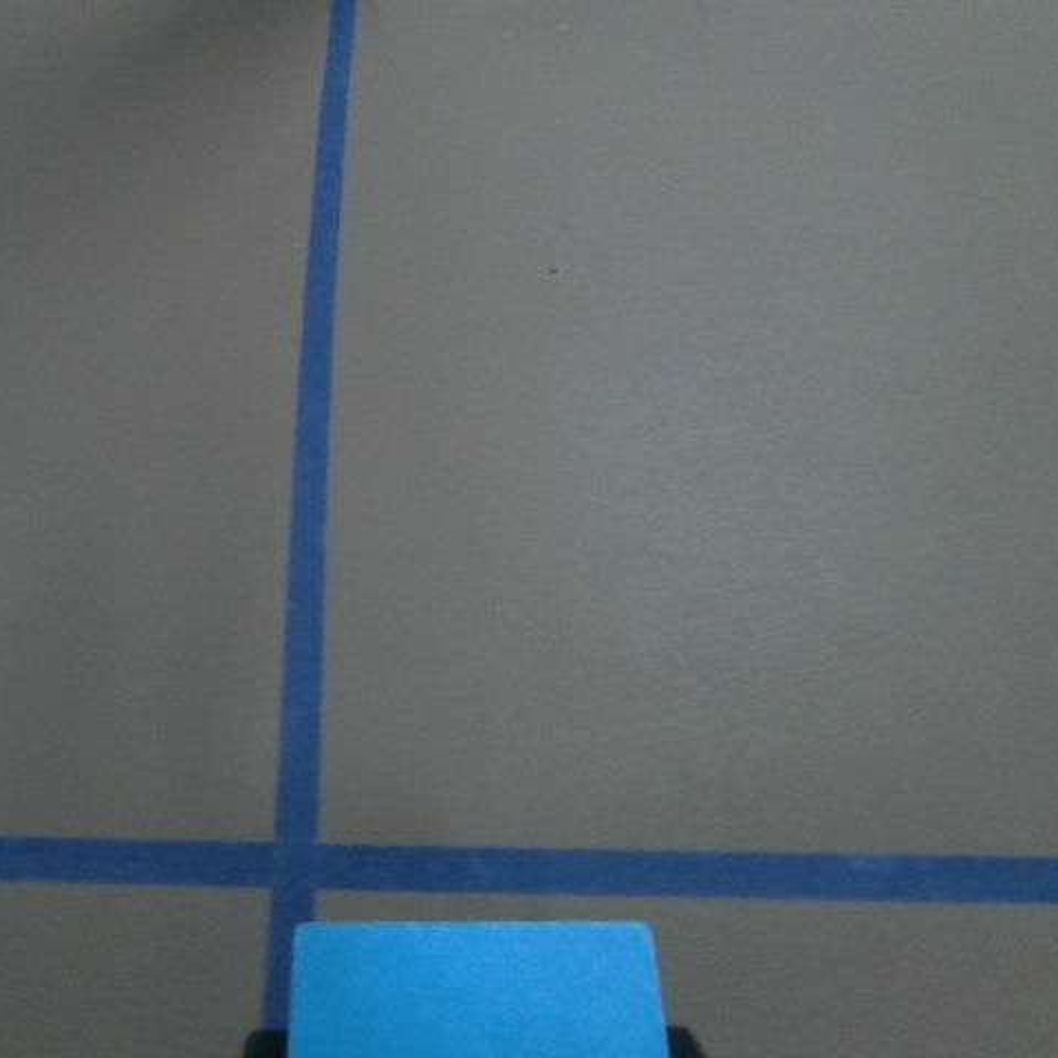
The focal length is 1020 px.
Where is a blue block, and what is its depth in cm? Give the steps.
Location: (382, 990)
Edge pixels: (292, 990), (657, 990)
Apparent size = 657 - 292 = 365 px
Actual size: about 5.2 cm
Depth = focal length * actual size / apparent size = 1020 * 5.2 / 365 = 14.5 cm
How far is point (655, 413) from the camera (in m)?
0.291
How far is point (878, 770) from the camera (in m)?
0.234
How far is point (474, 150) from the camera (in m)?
0.355
